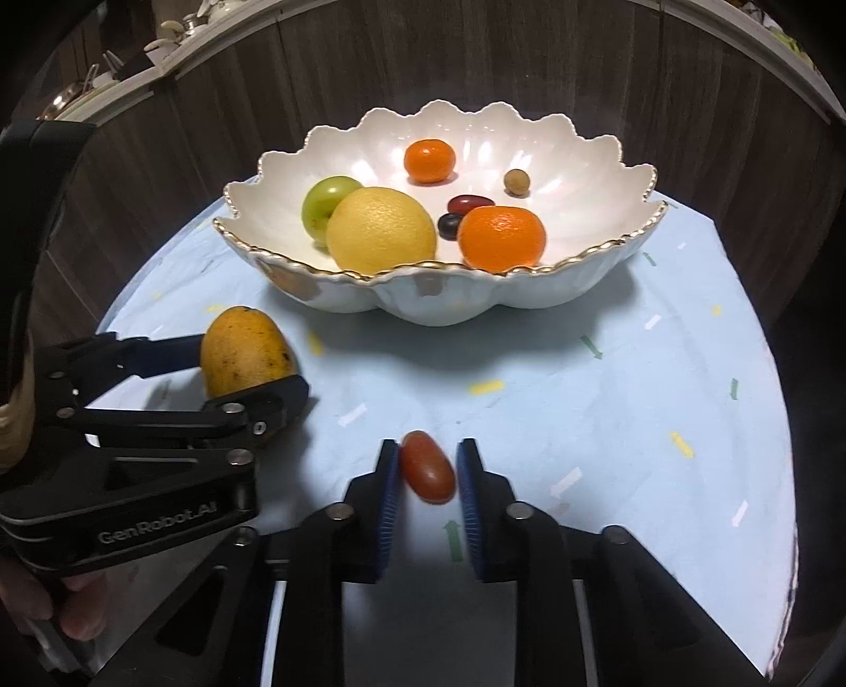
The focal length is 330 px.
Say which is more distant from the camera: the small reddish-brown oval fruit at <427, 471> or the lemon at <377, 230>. Of the two, the small reddish-brown oval fruit at <427, 471> and the lemon at <377, 230>, the farther is the lemon.
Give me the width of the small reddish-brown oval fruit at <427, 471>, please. The breadth of the small reddish-brown oval fruit at <427, 471> is about 0.017 m.
